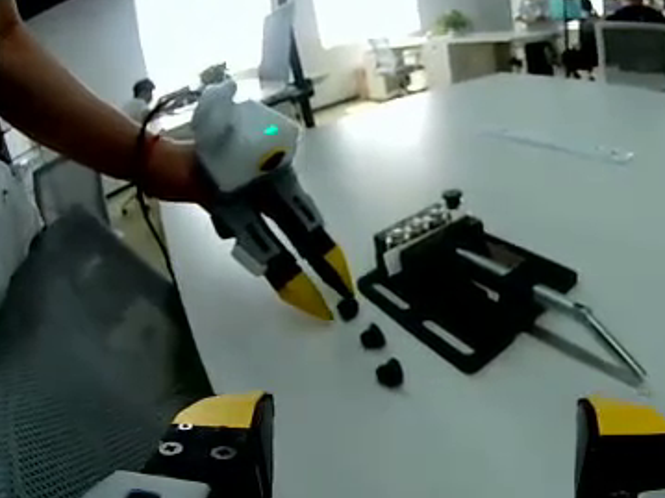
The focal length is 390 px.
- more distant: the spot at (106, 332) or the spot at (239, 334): the spot at (239, 334)
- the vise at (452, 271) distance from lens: 0.32 metres
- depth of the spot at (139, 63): 3.68 metres
